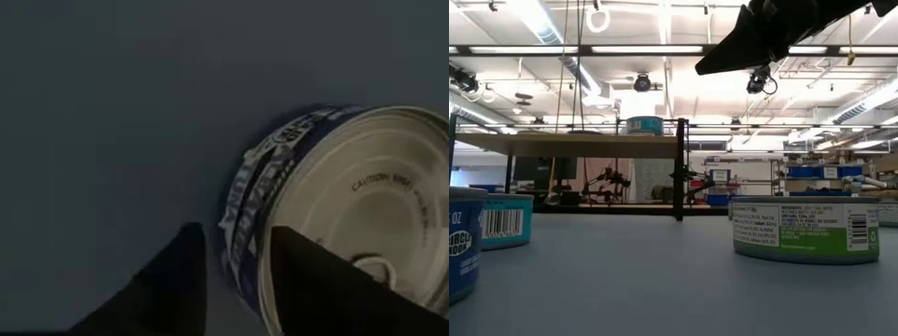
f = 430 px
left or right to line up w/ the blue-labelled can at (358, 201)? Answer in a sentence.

To line up with the blue-labelled can at (358, 201), the gripper must shift right.

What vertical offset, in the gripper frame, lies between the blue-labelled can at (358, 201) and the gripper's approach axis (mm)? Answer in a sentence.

The vertical component of the blue-labelled can at (358, 201)'s offset from the gripper axis, in the wrist image, is 5 mm up.

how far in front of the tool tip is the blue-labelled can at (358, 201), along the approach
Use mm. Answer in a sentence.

The forward distance from the fingertips along the gripper's axis to the blue-labelled can at (358, 201) is 17 mm.

